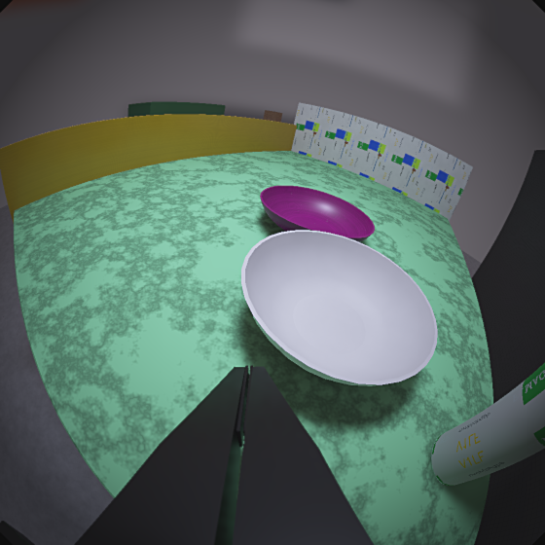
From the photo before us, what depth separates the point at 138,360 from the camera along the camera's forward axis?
5.99 inches

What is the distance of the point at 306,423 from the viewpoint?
0.465ft

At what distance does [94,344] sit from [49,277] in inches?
4.99

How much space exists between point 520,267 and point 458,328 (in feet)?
2.01

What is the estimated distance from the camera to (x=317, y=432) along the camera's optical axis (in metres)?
0.14

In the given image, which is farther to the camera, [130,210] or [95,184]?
[95,184]

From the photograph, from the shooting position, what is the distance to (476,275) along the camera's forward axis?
0.81 m

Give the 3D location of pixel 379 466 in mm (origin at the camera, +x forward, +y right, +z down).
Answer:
(116, 77, 141)

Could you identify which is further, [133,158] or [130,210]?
[133,158]

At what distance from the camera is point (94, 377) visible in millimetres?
129

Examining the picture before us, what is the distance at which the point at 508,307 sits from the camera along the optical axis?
47.2 centimetres

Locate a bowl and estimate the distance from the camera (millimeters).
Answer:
(339, 308), 239 millimeters

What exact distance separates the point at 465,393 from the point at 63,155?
31.06 inches

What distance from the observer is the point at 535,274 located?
371 mm

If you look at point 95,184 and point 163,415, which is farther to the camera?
point 95,184

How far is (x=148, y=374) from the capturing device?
14.6cm

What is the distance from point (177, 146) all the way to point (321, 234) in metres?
0.57

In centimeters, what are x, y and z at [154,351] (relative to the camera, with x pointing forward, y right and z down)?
(16.2, -9.4, 6.3)
